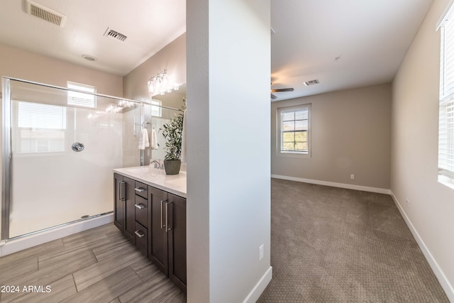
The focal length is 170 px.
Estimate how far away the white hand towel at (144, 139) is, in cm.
283.2
